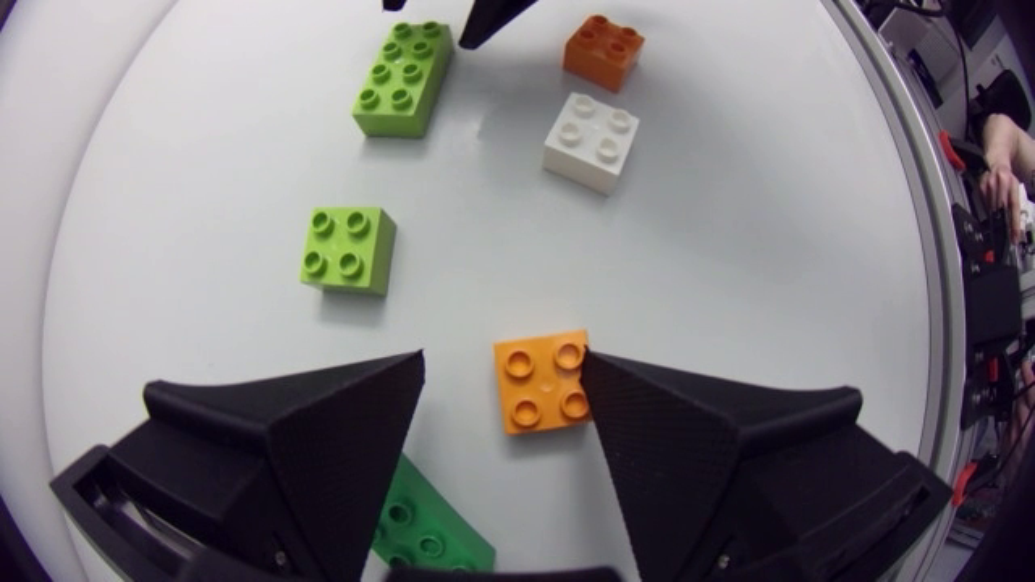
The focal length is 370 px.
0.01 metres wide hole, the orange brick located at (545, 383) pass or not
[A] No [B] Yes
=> A
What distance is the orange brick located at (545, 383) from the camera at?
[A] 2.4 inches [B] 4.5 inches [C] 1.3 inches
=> B
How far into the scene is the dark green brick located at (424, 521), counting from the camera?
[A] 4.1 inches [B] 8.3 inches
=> A
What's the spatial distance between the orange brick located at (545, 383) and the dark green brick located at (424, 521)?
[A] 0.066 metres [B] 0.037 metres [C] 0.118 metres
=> A
